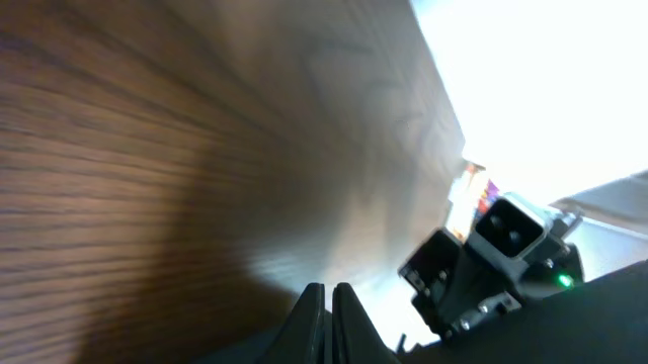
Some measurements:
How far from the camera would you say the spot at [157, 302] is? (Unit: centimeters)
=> 15.5 centimeters.
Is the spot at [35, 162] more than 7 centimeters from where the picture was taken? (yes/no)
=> Yes.
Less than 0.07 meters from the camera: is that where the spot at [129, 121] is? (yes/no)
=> No.
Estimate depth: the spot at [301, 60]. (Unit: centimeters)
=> 19.2 centimeters.
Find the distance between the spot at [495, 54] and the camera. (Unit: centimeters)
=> 43.0 centimeters.
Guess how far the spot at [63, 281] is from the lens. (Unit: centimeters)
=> 11.6 centimeters.
